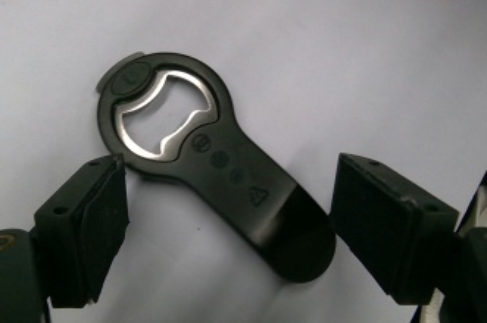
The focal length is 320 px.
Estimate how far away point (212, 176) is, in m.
0.104
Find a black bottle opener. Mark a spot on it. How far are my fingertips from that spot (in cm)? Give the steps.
Where the fingertips would meet: pixel (238, 181), depth ≈ 11.2 cm
Black bottle opener: pixel (209, 157), depth ≈ 10.5 cm
Ahead = object depth - fingertip depth = 10.5 - 11.2 = -0.7 cm
Right of the fingertips ≈ -1.0 cm
Down from the fingertips ≈ -0.8 cm
Total distance = √(ahead² + right² + down²) = √((-0.7)² + (-1.0)² + (-0.8)²) = 1.5 cm
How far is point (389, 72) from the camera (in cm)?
13.3
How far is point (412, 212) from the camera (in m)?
0.067
